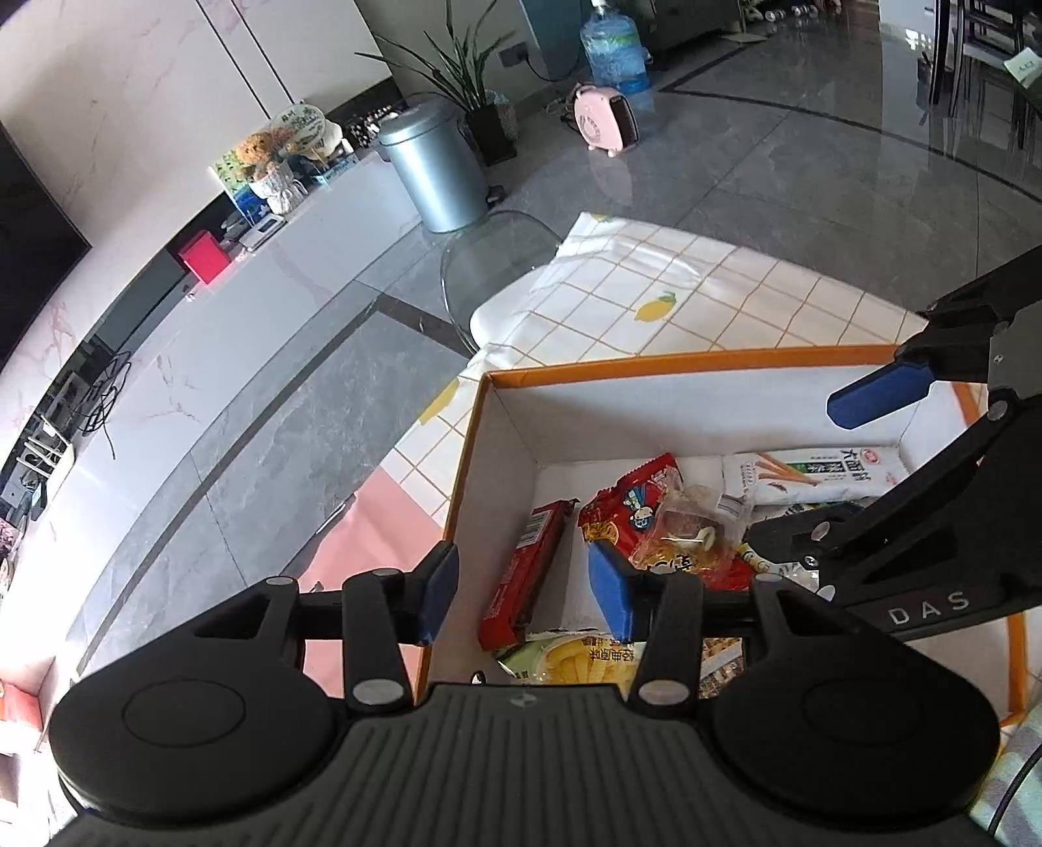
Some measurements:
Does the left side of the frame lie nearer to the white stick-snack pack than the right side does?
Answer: no
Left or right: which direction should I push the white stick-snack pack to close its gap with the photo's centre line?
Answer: left
